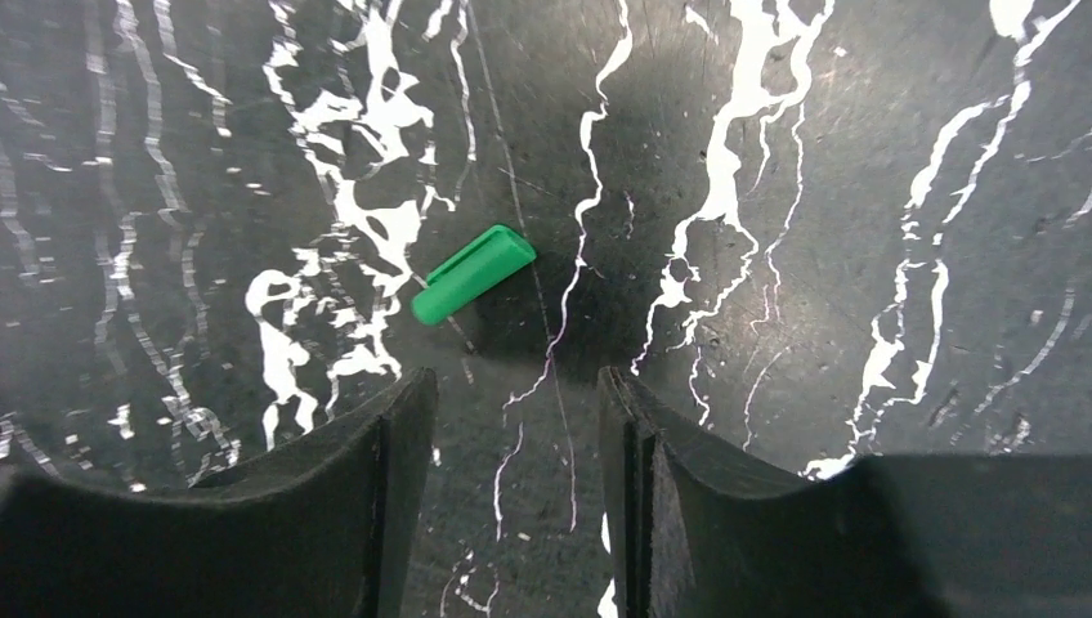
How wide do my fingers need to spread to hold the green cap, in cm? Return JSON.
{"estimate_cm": 1.5}
